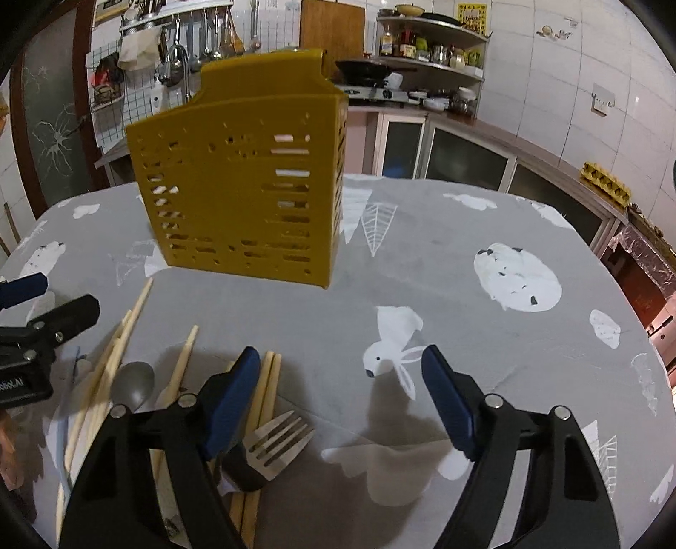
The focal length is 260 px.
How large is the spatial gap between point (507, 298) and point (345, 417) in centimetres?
16.4

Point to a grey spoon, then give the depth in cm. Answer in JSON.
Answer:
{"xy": [134, 384], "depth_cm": 11.8}

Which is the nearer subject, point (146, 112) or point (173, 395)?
point (173, 395)

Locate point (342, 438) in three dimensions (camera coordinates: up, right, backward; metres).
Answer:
(-0.084, 0.002, -0.115)

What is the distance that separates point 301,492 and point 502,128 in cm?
192.9

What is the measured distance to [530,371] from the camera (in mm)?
139

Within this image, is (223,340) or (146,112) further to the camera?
(146,112)

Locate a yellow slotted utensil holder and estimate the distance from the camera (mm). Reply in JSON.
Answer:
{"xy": [236, 186], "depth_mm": 147}

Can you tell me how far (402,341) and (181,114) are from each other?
197mm

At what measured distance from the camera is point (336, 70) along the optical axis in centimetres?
121.7

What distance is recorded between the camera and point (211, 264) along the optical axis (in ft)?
0.635

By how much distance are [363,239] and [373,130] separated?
1116 millimetres

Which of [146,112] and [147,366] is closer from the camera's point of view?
[147,366]

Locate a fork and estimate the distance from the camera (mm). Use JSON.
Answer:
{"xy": [275, 441], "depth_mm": 111}

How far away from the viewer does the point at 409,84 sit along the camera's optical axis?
1.489 metres

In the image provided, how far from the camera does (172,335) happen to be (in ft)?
0.495

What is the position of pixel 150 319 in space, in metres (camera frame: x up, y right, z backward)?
(-0.033, -0.139, -0.157)

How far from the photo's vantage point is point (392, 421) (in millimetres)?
122

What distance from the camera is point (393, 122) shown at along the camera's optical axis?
1.119 m

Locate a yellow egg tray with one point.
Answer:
[605,179]

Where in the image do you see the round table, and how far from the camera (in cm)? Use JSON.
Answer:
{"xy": [509, 347], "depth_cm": 15.4}

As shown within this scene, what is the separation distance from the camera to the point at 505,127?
1.249 metres
